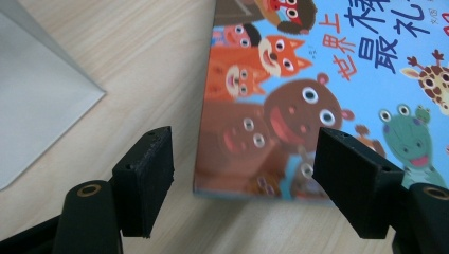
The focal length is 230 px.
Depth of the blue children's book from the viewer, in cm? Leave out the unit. 14.8
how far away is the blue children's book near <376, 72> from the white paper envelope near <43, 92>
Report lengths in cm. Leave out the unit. 21.6
